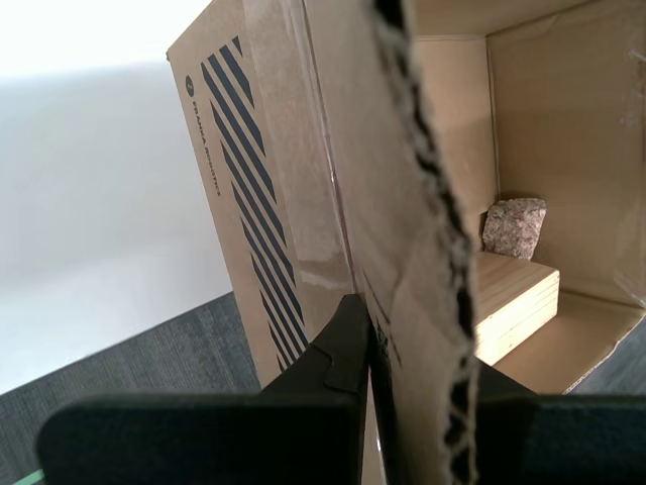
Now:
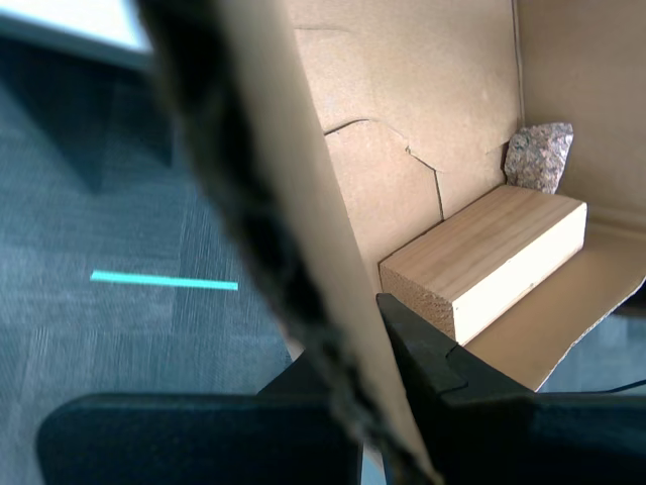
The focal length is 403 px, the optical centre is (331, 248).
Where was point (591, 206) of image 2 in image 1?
[563, 277]
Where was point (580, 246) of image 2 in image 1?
[555, 312]
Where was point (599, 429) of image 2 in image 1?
on the gripper
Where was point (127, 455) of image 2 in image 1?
on the gripper
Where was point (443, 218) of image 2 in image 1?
hidden
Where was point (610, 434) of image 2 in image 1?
on the gripper
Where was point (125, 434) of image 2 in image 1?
on the gripper
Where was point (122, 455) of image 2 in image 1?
on the gripper
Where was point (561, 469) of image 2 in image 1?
on the gripper
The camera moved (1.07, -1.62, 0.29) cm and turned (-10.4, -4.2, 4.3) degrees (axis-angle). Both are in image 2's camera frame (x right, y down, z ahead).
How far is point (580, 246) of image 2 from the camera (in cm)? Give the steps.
Same point in image 1: (555, 312)
Lens distortion: small
Without the rotation = (555, 312) rotated by (10.4, 4.2, -4.3) degrees = (595, 221)
Shift in y = 221 - 246 = -25 px
Pixels from centre = 221 - 248 = -27 px
Depth = (focal length * move down - pixels from centre * move ahead) / shift = (403 * (-1.62) - (-27) * 0.29) / (-25) = (-652.86 - (-7.83)) / (-25) = -645.03 / (-25) = 25.8 cm
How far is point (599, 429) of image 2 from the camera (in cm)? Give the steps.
Same point in image 1: it moves with the camera, so can't triangulate
Depth ~ 3.6 cm
